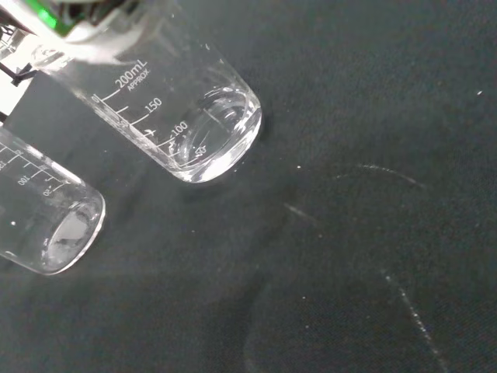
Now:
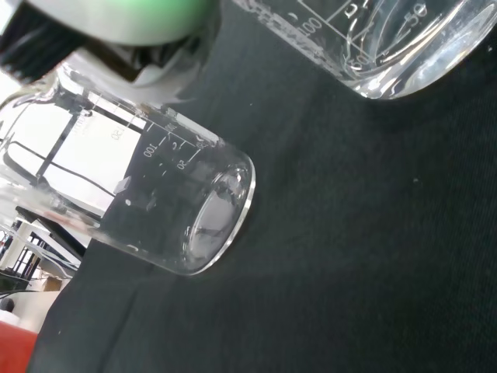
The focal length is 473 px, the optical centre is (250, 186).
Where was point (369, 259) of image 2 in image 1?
[166, 269]
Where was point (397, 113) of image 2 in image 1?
[193, 190]
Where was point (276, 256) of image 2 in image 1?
[114, 264]
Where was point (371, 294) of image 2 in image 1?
[164, 287]
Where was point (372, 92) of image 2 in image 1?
[183, 178]
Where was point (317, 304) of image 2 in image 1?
[136, 292]
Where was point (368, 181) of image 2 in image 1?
[173, 226]
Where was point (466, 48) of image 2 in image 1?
[230, 163]
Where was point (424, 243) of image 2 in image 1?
[191, 263]
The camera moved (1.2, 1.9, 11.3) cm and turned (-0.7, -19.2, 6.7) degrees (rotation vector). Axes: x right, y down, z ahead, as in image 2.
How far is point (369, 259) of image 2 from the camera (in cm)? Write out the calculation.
Same point in image 1: (166, 269)
Lens distortion: small
Without the rotation = (166, 269) rotated by (0.7, 19.2, -6.7) degrees = (336, 263)
Parallax in x = 336 - 369 = -33 px
Pixels from centre = 336 - 250 = 86 px
Depth = (focal length * move right - pixels from centre * move ahead) / parallax = (473 * 1.2 - 86 * 11.3) / (-33) = (567.6 - 971.8) / (-33) = -404.2 / (-33) = 12.2 cm
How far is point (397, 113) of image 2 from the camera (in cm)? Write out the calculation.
Same point in image 1: (193, 190)
Lens distortion: small
Without the rotation = (193, 190) rotated by (0.7, 19.2, -6.7) degrees = (354, 181)
Parallax in y = 181 - 113 = 68 px
Pixels from centre = 181 - 186 = -5 px
Depth = (focal length * move down - pixels from centre * move ahead) / parallax = (473 * 1.9 - (-5) * 11.3) / 68 = (898.7 - (-56.5)) / 68 = 955.2 / 68 = 14.0 cm
